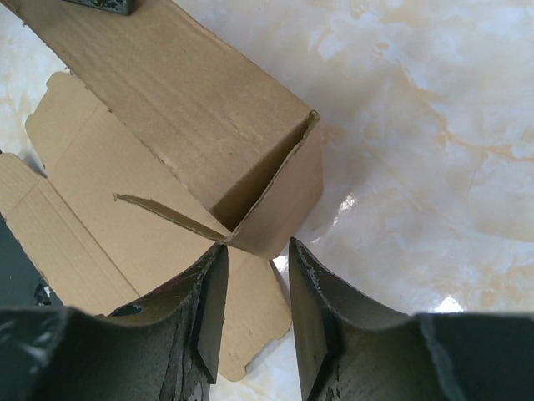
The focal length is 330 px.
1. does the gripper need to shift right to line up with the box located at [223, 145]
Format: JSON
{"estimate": false}
